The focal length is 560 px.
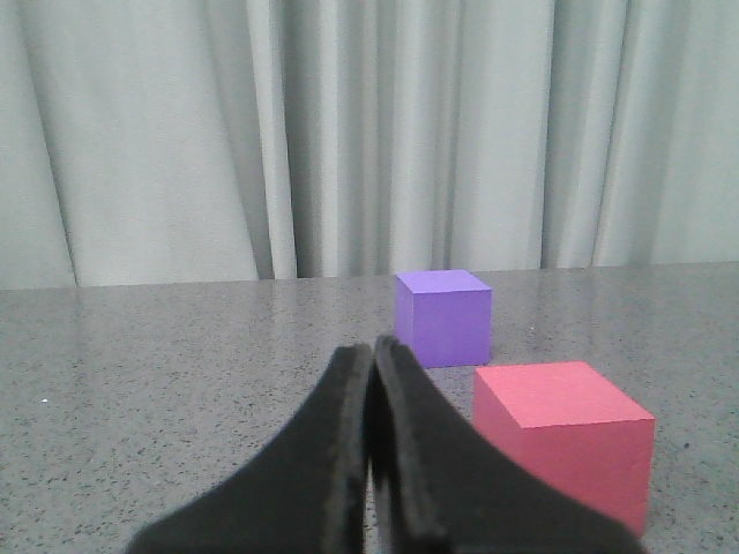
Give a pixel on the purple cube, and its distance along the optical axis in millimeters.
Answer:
[445,315], 418 millimeters

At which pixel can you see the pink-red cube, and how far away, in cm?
[566, 434], 23.6 cm

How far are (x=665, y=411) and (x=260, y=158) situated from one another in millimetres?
482

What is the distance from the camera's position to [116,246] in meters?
0.644

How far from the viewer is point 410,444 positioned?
7.7cm

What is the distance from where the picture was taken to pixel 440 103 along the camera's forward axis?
68.1 cm

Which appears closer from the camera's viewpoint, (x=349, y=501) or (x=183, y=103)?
(x=349, y=501)

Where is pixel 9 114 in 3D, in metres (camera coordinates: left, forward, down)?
(0.369, 0.585, -0.140)

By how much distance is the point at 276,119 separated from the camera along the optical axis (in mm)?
628

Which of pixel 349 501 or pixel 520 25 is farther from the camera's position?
pixel 520 25

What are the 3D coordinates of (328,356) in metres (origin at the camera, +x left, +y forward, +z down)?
(0.033, 0.450, 0.083)

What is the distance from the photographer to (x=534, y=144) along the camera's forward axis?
2.224 ft

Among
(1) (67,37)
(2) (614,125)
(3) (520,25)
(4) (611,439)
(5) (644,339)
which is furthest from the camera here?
(2) (614,125)

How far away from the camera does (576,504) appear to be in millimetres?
63

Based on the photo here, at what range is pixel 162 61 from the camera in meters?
0.602

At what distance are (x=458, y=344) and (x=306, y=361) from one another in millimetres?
118

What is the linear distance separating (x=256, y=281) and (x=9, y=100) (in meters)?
0.312

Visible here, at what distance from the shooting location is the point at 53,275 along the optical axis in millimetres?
634

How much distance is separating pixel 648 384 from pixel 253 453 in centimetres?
27.3
